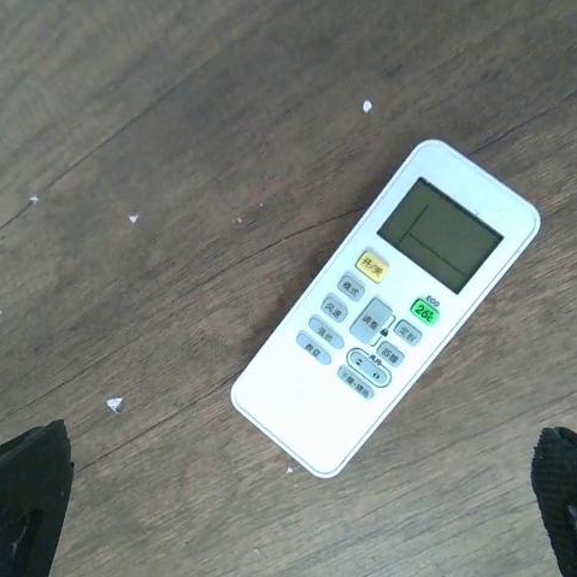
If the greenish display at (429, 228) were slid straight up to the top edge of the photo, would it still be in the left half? no
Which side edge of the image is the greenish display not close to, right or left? left
